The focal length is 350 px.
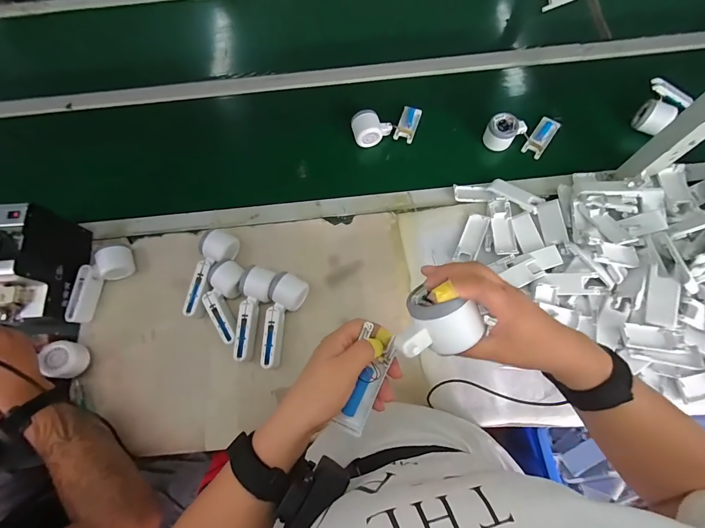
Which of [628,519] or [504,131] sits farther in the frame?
[504,131]

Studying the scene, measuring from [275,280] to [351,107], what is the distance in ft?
1.42

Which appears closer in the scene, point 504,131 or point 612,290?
point 612,290

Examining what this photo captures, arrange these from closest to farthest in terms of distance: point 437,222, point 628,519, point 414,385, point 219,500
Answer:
point 628,519, point 219,500, point 414,385, point 437,222

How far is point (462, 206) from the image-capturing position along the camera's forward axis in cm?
67.4

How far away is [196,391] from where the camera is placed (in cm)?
61.1

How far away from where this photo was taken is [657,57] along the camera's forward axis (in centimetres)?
71.2

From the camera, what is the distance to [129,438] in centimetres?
58.3

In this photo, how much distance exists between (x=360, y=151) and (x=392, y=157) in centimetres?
6.8

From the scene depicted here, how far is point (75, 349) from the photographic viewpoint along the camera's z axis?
58.3 centimetres

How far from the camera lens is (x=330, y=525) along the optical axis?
9.16 inches

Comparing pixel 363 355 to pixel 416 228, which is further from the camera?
pixel 416 228

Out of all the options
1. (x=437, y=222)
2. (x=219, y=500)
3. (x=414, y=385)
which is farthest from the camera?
(x=437, y=222)

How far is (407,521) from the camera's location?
0.22 m

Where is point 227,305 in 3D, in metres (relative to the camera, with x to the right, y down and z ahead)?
(-0.233, 0.077, 0.649)

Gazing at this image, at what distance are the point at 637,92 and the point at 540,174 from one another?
10.55 inches

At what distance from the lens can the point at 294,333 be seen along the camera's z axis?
24.65 inches

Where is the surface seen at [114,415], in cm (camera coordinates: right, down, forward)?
(-40.2, 25.7, 58.9)

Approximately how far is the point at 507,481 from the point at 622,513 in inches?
2.61

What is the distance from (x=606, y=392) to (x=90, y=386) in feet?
2.46

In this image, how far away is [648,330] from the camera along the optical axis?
0.56m

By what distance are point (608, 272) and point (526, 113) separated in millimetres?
364

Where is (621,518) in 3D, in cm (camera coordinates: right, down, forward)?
(16.6, 15.7, 21.5)
